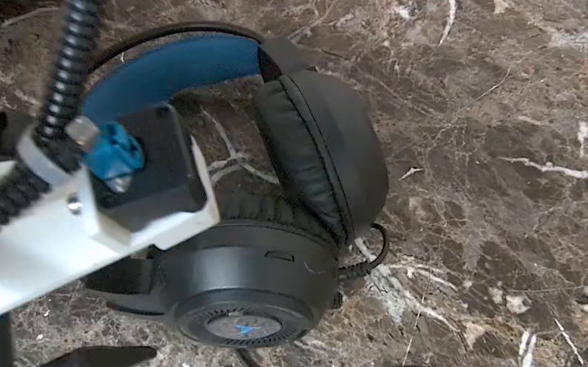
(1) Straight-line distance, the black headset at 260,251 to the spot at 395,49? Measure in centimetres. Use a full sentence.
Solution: A straight line from the black headset at 260,251 to the spot at 395,49 would be 21.2 centimetres long.
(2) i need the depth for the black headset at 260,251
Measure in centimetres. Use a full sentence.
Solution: The camera is separated from the black headset at 260,251 by 24.2 centimetres.
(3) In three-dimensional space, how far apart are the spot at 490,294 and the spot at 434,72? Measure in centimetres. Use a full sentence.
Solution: The real-world distance between the spot at 490,294 and the spot at 434,72 is approximately 16.0 centimetres.
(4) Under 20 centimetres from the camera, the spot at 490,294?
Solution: No
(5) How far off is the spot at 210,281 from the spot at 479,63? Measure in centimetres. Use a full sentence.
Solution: The straight-line distance between the spot at 479,63 and the spot at 210,281 is 26.1 centimetres.
